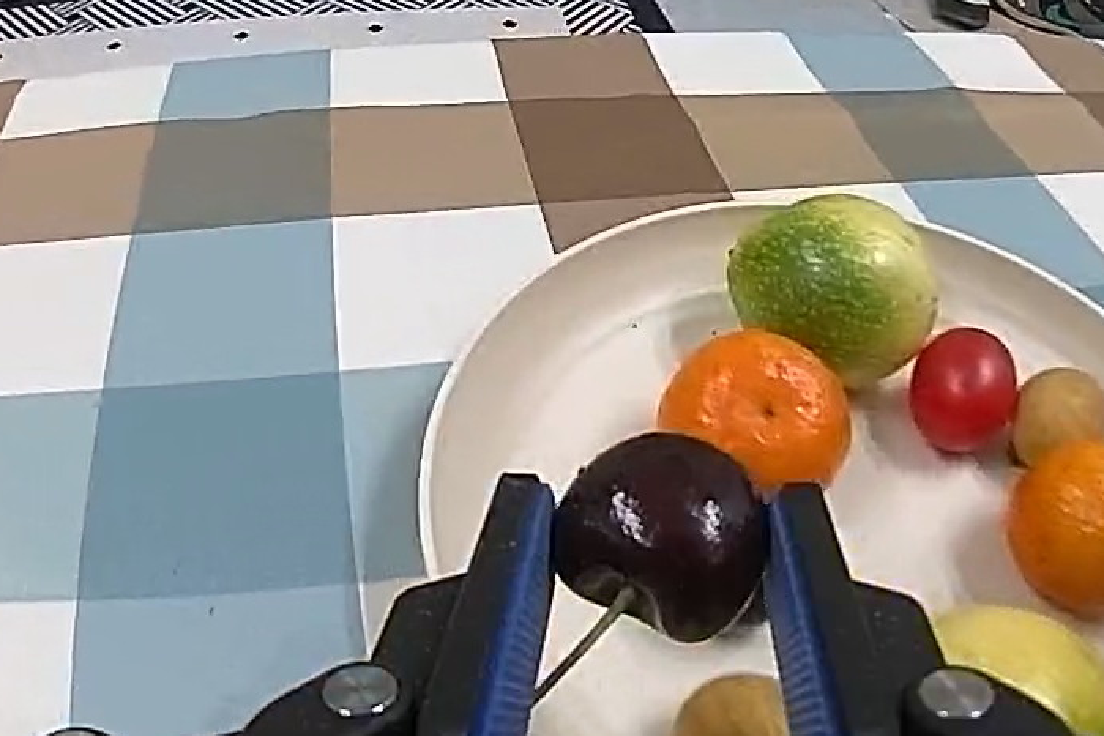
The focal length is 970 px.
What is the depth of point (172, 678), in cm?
17.9
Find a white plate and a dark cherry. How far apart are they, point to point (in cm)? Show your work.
White plate: at (525, 353), depth ≈ 24.5 cm
Dark cherry: at (663, 536), depth ≈ 10.1 cm
Difference across the image ≈ 3.5 cm
Depth difference = 24.5 − 10.1 = 14.4 cm
Total distance = √(difference across the image² + depth difference²) = √(3.5² + 14.4²) = 14.8 cm
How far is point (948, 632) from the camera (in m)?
0.16
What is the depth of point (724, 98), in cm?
40.1
